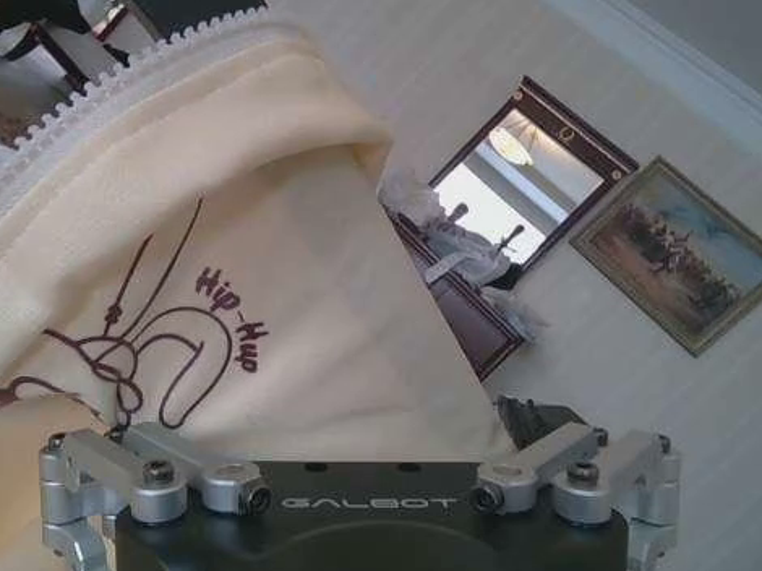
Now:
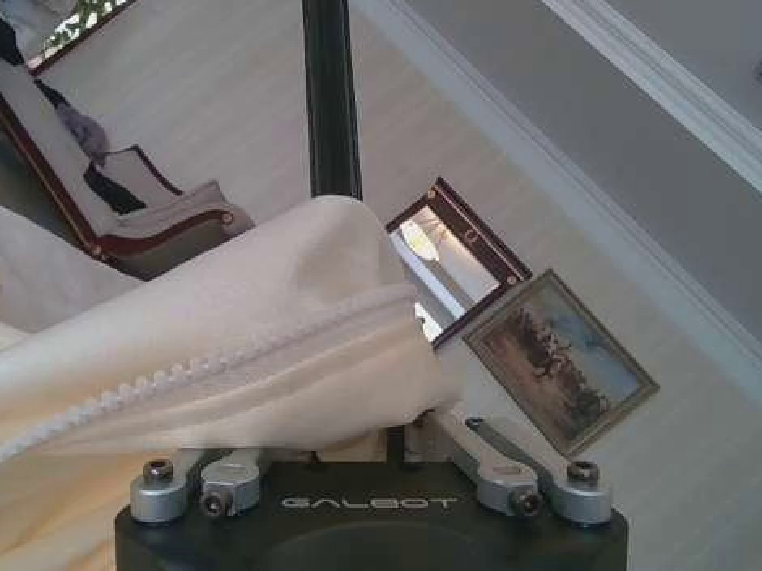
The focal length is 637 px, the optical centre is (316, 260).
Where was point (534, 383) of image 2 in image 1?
[652, 280]
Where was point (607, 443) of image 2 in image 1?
[736, 335]
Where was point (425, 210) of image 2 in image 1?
[513, 113]
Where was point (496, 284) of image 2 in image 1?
[600, 181]
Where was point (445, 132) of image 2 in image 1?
[525, 25]
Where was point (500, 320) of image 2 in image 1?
[607, 218]
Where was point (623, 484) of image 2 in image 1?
[761, 374]
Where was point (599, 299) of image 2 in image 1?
[717, 181]
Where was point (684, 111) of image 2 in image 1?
out of view
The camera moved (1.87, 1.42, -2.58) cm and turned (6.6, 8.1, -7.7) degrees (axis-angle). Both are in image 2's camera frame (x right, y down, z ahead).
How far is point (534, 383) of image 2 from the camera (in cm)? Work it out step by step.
In image 1: (652, 280)
Lens distortion: small
Without the rotation = (652, 280) rotated by (-6.6, -8.1, 7.7) degrees = (538, 388)
Shift in y = 388 − 383 = 5 px, too small to triangulate
Estimated depth ≈ 330.7 cm
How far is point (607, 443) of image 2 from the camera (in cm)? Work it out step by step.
In image 1: (736, 335)
Lens distortion: small
Without the rotation = (736, 335) rotated by (-6.6, -8.1, 7.7) degrees = (608, 449)
Shift in y = 449 − 443 = 6 px, too small to triangulate
Estimated depth ≈ 319.4 cm
